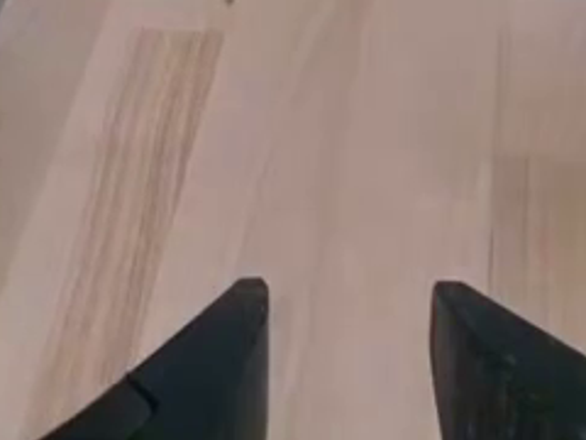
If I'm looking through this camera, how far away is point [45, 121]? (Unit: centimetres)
26.3

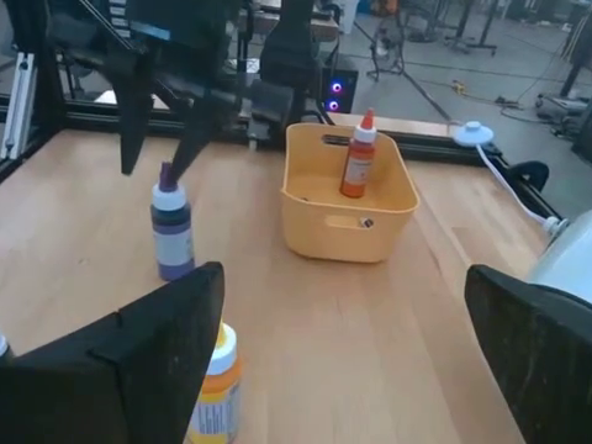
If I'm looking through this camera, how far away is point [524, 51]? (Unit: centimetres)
375.2

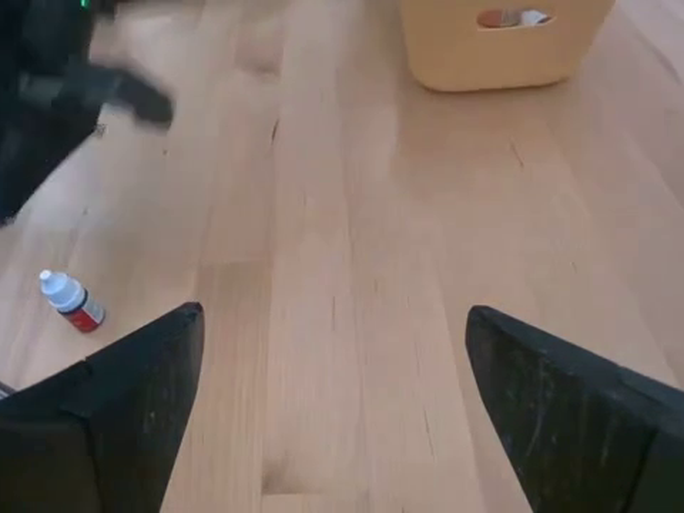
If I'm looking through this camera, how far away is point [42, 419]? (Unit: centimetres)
5.5

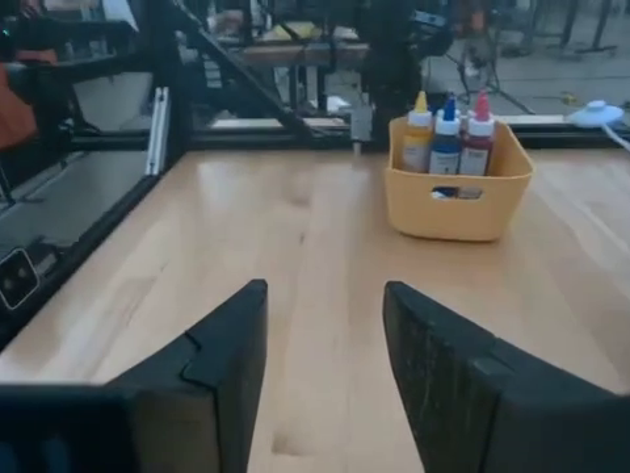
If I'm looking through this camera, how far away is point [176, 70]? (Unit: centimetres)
67.3

